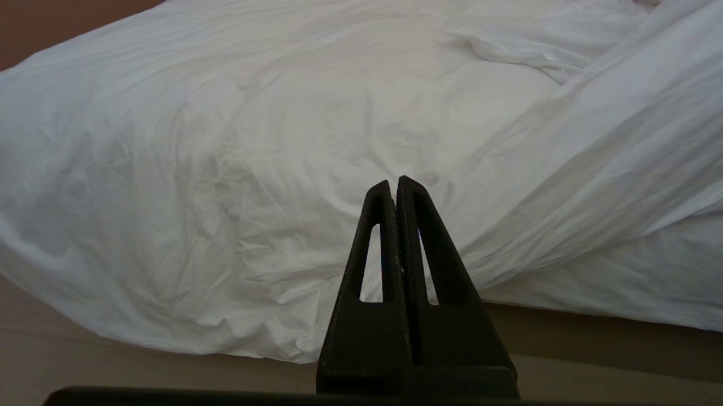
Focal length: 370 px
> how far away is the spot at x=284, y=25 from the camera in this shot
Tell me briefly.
Around 79.3 centimeters.
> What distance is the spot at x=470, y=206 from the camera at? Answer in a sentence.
The depth is 41.8 centimeters.
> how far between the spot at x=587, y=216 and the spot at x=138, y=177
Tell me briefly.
About 64.2 centimeters.
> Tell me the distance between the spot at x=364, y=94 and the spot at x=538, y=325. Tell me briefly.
About 69.8 centimeters.
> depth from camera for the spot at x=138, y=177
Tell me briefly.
Estimated at 55.2 centimeters.
